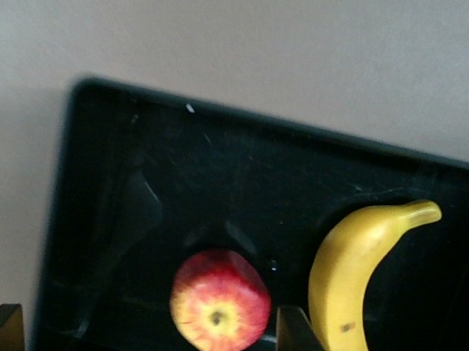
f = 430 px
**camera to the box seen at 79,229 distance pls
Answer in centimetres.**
31.3 centimetres.

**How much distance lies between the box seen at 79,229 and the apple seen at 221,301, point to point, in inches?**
4.4 inches.

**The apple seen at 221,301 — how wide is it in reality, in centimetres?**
7.5 centimetres.

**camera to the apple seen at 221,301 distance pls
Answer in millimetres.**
294 millimetres.

